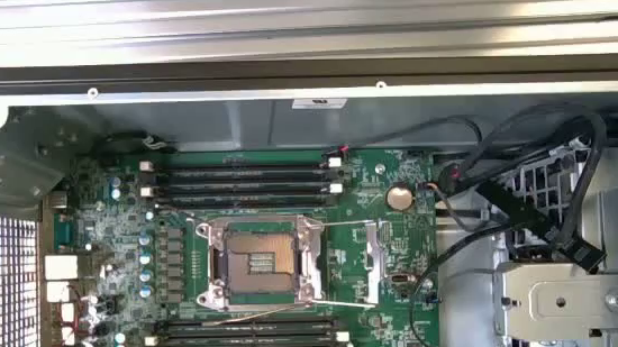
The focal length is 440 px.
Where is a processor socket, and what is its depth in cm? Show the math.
Position in the image: (262, 256)
Opposite edges: (208, 263), (316, 263)
Size in the image = 316 - 208 = 108 px
Actual size: about 8.6 cm
Depth = focal length * actual size / size in the image = 440 * 8.6 / 108 = 35.0 cm
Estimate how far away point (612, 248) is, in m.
0.272
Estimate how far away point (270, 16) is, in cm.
38.0
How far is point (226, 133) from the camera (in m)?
0.314
